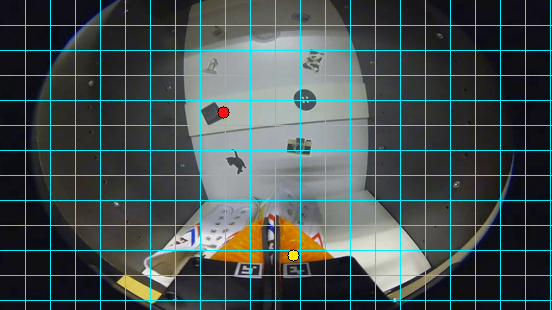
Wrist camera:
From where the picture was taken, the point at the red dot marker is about 28.8 cm away.
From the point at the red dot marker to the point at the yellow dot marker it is 28.3 cm.
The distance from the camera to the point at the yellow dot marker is 8.1 cm.
